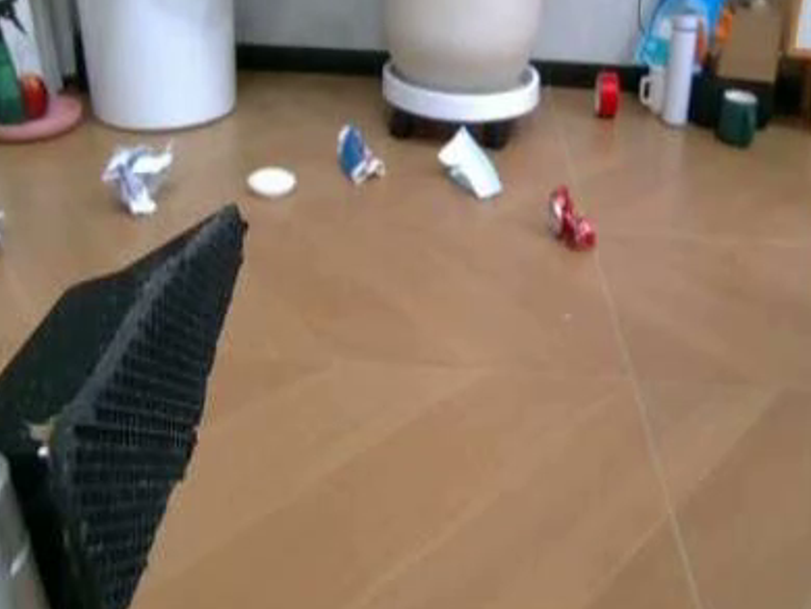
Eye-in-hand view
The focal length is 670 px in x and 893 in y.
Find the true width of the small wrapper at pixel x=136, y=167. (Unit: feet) 0.3 ft
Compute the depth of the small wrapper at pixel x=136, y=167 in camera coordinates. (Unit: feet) 4.1 ft
